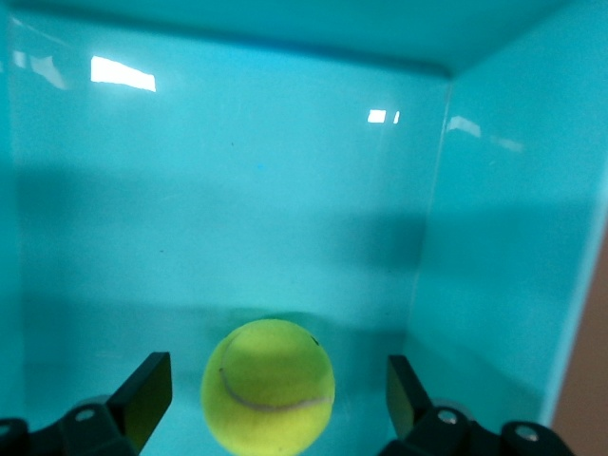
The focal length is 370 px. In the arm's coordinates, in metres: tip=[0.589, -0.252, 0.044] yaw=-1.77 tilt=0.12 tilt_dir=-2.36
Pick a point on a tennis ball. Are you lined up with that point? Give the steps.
Tennis ball: at (268, 385)
Spot straight below the gripper: (282, 363)
Gap right in the image ≈ -0.007 m
Gap up in the image ≈ -0.006 m
Image right, in the arm's axes = (cos(yaw), sin(yaw)) = (cos(-1.77), sin(-1.77)) = (-0.198, -0.980)
Image up, in the arm's axes = (-sin(yaw), cos(yaw)) = (0.980, -0.198)
Move = gap right × image right + gap up × image up = -0.007 × (-0.198, -0.980) + (-0.006) × (0.980, -0.198) = (-0.004, 0.008) m
New position = tip + move = (0.589, -0.252) + (-0.004, 0.008) = (0.585, -0.244) m
Length of the move = √((-0.004)² + 0.008²) = 0.009 m
Lined up (within 0.02 m)? 0.009 < 0.02, so yes
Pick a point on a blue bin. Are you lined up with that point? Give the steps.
Blue bin: at (494, 238)
Spot straight below the gripper: (282, 363)
Gap right in the image ≈ 0.092 m
Gap up in the image ≈ 0.054 m
Image right, in the arm's axes = (cos(yaw), sin(yaw)) = (cos(-1.77), sin(-1.77)) = (-0.198, -0.980)
Image up, in the arm's axes = (-sin(yaw), cos(yaw)) = (0.980, -0.198)
Move = gap right × image right + gap up × image up = 0.092 × (-0.198, -0.980) + 0.054 × (0.980, -0.198) = (0.035, -0.101) m
New position = tip + move = (0.589, -0.252) + (0.035, -0.101) = (0.624, -0.353) m
Length of the move = √(0.035² + (-0.101)²) = 0.107 m
Lined up (within 0.02 m)? 0.107 ≥ 0.02, so no
